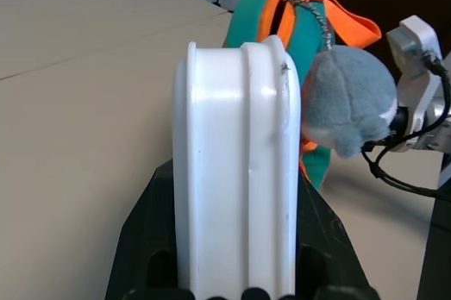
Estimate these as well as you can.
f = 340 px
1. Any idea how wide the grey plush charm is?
7.3 cm.
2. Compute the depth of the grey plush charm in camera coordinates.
25.8 cm.
